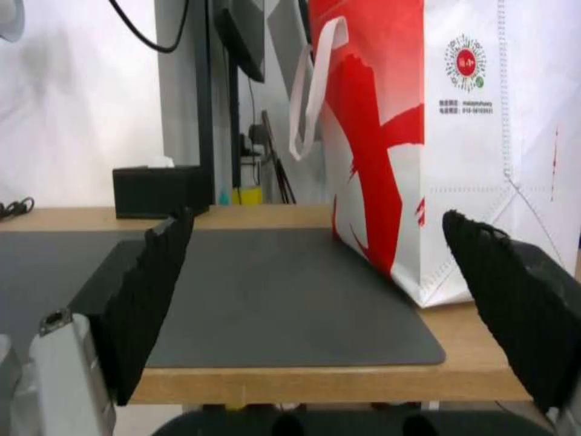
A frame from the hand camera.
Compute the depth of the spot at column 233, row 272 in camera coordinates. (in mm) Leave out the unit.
412

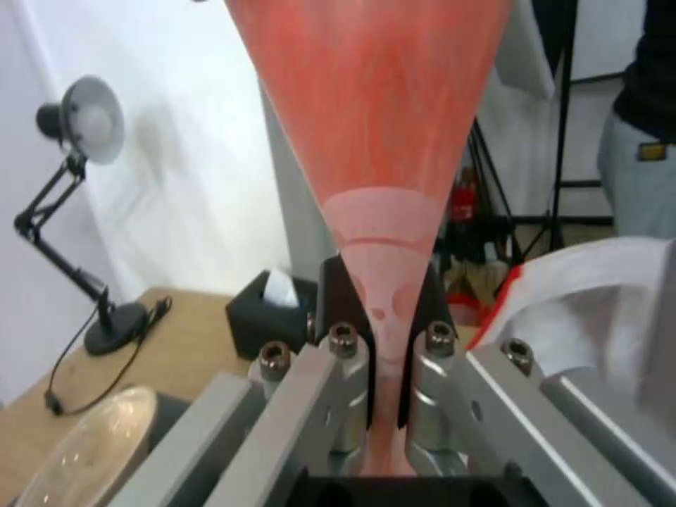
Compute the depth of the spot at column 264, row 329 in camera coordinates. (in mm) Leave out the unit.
627

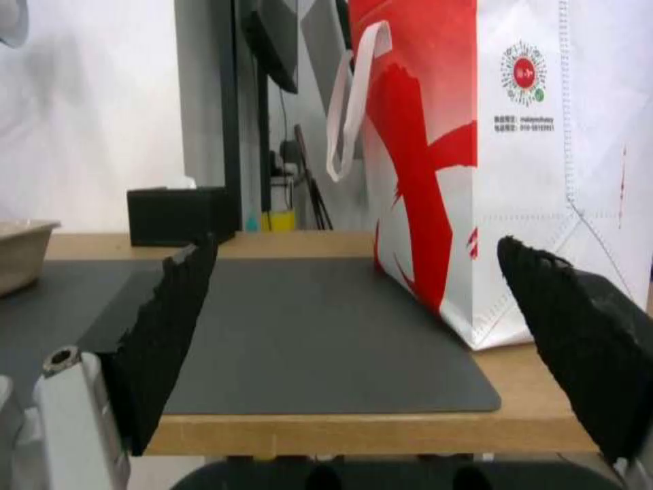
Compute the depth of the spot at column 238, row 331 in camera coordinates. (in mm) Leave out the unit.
357

